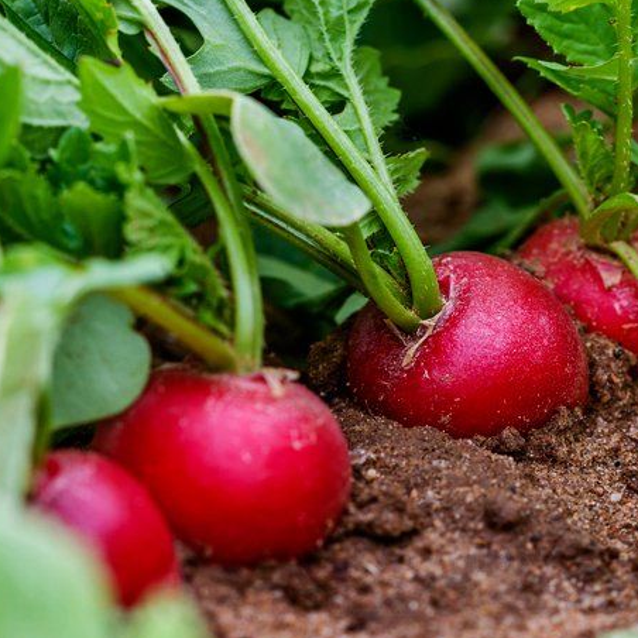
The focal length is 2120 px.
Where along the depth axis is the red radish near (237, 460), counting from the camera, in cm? About 28.7 cm.
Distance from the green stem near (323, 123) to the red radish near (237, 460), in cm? About 6.5 cm.
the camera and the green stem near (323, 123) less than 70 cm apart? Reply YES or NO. YES.
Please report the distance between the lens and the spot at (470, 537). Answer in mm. About 303 mm.
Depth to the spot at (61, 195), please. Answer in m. About 0.284 m.
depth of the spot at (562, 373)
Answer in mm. About 338 mm.
